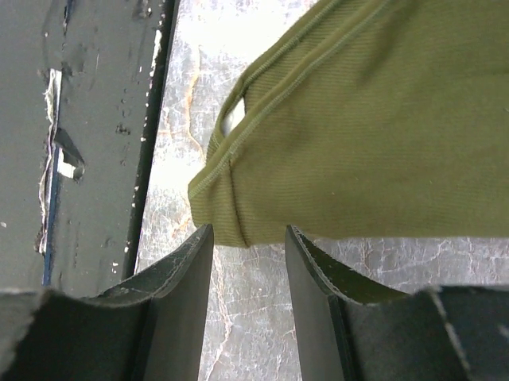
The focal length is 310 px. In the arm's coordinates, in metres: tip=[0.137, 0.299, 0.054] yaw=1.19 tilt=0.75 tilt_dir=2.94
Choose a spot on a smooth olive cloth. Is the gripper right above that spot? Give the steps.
Smooth olive cloth: at (371, 134)
Going straight down, the gripper lands at: (257, 221)
Error right in the picture ≈ 0.061 m
Error up in the picture ≈ 0.048 m
Picture right, in the arm's axes = (cos(yaw), sin(yaw)) = (cos(1.19), sin(1.19)) = (0.372, 0.928)
Picture up, in the arm's axes = (-sin(yaw), cos(yaw)) = (-0.928, 0.372)
Move = error right · picture right + error up · picture up = 0.061 · (0.372, 0.928) + 0.048 · (-0.928, 0.372) = (-0.022, 0.074) m
New position = tip + move = (0.137, 0.299) + (-0.022, 0.074) = (0.115, 0.373) m
Distance to move = √((-0.022)² + 0.074²) = 0.077 m
Lined up (within 0.02 m)? 0.077 ≥ 0.02, so no
